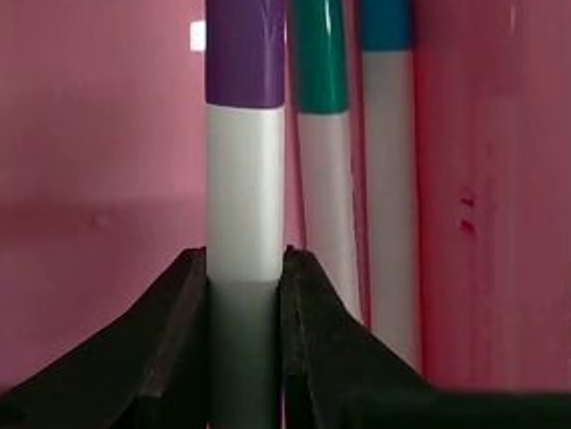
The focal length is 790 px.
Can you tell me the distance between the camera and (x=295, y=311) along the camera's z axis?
0.355 ft

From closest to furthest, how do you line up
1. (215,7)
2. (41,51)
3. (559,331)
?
1. (215,7)
2. (559,331)
3. (41,51)

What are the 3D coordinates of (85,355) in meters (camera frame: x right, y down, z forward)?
(-0.024, 0.017, 0.093)

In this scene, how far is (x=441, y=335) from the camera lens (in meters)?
0.195

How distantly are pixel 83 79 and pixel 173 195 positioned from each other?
34mm

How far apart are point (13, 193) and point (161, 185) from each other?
3.4 centimetres

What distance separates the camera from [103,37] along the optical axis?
0.577 ft

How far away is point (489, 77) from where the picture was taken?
156mm

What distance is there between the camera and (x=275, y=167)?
12.2 centimetres

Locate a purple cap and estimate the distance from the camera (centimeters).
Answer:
(245, 17), 11.5 centimeters

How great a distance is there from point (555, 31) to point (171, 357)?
0.085 metres

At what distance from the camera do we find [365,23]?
184mm

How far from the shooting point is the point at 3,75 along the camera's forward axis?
0.173 meters

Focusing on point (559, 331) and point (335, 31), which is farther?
point (335, 31)

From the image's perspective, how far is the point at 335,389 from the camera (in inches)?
3.19

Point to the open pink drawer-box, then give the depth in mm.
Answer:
(33, 129), 178 mm

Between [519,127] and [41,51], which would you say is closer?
[519,127]

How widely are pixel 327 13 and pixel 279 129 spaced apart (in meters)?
0.067

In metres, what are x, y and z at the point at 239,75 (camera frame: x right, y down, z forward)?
(-0.007, -0.021, 0.116)
